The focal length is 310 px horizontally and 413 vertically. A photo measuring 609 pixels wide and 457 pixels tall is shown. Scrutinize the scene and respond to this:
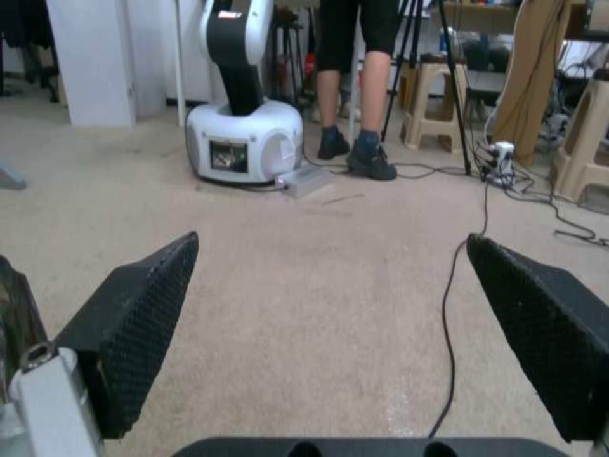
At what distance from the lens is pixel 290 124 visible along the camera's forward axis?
4.126 ft

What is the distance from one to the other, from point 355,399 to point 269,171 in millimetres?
800

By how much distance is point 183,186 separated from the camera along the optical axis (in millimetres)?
1235

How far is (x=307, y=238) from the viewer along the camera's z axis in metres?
1.02

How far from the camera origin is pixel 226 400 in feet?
1.87

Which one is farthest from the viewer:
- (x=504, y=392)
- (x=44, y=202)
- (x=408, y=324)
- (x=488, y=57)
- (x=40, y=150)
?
(x=488, y=57)

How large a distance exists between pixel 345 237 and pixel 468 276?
0.39 metres

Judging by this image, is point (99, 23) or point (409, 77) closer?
point (99, 23)

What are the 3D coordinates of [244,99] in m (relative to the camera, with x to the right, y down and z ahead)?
(-0.238, -0.380, 1.232)

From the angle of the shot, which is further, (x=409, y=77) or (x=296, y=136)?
(x=409, y=77)

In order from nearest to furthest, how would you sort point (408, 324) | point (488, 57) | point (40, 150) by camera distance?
point (408, 324)
point (40, 150)
point (488, 57)

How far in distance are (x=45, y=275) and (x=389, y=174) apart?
50.90 inches

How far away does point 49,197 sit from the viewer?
3.569 feet

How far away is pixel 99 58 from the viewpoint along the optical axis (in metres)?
1.60

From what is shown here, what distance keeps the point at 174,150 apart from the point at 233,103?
46.2 cm

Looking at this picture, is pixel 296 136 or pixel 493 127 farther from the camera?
pixel 493 127

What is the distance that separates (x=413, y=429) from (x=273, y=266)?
1.575 ft

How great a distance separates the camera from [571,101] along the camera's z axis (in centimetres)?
299.0

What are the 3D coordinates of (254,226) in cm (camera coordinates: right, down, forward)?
(-16.8, -0.4, 104.8)

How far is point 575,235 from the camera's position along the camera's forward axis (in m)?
1.22

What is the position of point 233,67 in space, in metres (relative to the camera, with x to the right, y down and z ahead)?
(-0.258, -0.438, 1.131)

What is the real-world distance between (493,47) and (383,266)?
2482 millimetres

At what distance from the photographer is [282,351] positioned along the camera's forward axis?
66.8 cm
